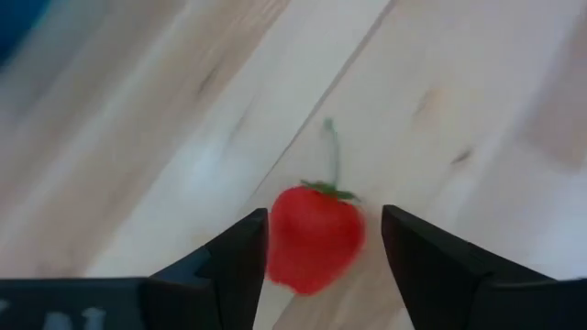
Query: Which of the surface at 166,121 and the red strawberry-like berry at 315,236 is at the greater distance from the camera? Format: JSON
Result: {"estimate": "surface at 166,121"}
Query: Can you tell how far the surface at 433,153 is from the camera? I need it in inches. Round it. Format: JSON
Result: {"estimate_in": 6}
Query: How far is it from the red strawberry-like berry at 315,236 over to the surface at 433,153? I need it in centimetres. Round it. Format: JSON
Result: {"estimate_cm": 8}
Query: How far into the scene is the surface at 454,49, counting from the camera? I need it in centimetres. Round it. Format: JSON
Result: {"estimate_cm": 16}
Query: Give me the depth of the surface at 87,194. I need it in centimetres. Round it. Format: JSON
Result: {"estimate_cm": 15}
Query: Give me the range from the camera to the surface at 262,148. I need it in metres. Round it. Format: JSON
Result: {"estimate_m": 0.15}
